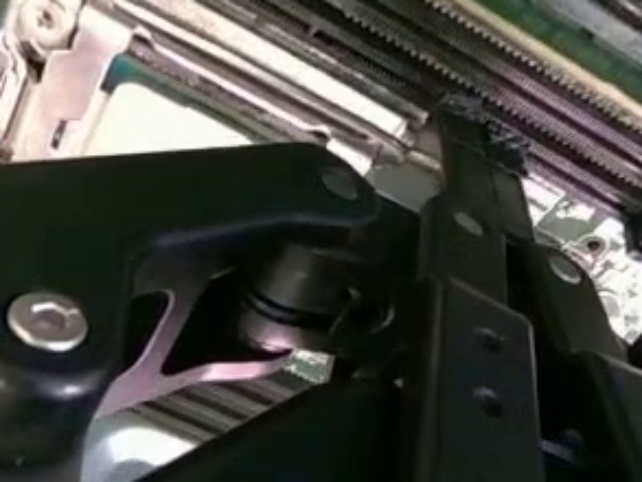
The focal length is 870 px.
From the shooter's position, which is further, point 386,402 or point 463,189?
point 463,189

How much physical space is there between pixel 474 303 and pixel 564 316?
0.064 feet

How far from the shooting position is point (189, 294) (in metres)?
0.099

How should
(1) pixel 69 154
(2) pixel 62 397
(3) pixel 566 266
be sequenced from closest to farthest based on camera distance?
(2) pixel 62 397, (3) pixel 566 266, (1) pixel 69 154

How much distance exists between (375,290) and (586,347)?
0.027m

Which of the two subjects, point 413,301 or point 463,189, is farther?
point 463,189

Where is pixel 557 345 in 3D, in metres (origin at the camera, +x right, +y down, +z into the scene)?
(0.029, 0.013, 0.103)

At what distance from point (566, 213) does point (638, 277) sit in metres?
0.023

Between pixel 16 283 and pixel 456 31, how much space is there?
0.095 meters

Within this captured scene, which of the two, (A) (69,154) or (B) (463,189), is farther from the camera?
(A) (69,154)

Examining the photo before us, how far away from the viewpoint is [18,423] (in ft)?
0.232

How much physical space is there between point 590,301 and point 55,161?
71 millimetres

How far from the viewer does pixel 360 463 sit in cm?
7.8

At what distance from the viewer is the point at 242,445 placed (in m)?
0.075

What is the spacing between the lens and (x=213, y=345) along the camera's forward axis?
109mm

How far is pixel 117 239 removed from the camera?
0.087 metres

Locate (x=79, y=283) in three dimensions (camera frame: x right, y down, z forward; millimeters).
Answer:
(-21, 4, 80)

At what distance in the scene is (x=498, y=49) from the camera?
0.149 metres

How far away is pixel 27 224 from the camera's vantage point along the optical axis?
0.084m

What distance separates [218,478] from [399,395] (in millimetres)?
23

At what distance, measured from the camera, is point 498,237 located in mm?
119

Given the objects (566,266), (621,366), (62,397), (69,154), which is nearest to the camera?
(62,397)

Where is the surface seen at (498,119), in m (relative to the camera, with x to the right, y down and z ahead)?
(0.033, -0.022, 0.157)
